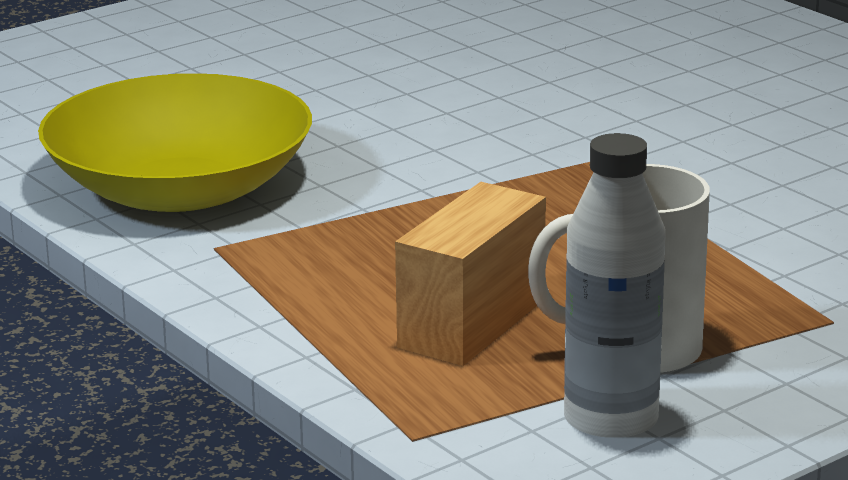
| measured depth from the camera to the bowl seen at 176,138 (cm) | 159 |
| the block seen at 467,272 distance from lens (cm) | 128 |
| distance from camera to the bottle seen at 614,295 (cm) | 119 |
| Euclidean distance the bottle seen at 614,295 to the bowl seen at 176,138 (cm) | 50 |
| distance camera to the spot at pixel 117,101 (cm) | 159 |
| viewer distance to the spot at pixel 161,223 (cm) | 149 |
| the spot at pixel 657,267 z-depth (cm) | 120 |
